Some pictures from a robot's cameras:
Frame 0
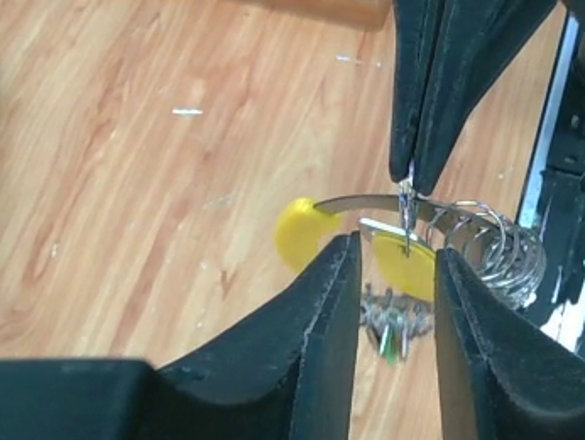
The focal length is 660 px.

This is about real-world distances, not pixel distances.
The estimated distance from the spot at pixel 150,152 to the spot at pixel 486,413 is 544 millimetres.
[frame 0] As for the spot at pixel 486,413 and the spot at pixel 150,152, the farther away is the spot at pixel 150,152.
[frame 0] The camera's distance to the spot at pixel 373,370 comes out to 491 millimetres.
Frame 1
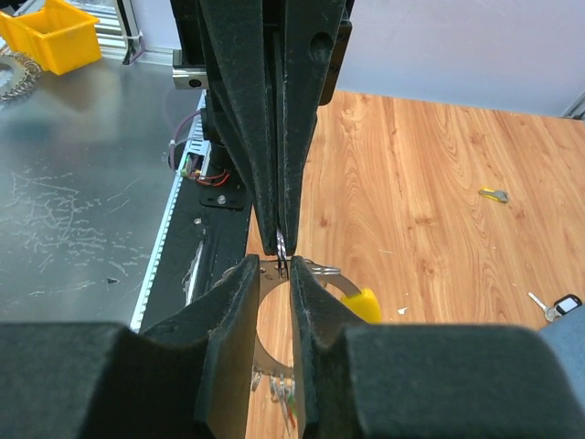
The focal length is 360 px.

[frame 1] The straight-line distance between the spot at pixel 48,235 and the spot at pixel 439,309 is 566 millimetres.
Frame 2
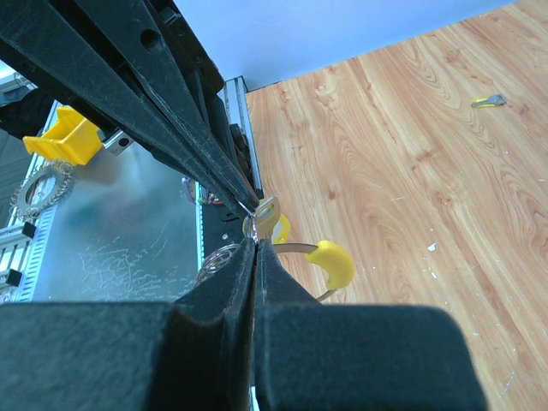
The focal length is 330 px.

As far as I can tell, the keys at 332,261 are 177 millimetres from the camera.
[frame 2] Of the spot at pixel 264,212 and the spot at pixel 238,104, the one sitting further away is the spot at pixel 238,104.
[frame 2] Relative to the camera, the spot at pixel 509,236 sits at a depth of 453 millimetres.
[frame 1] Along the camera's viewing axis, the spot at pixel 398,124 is 721 millimetres out.
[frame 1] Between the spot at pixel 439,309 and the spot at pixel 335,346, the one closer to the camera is the spot at pixel 335,346.
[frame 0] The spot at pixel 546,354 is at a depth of 83 millimetres.
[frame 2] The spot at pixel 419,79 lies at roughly 659 millimetres from the camera.
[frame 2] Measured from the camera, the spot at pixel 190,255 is 573 millimetres away.
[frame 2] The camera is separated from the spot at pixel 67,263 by 640 millimetres.
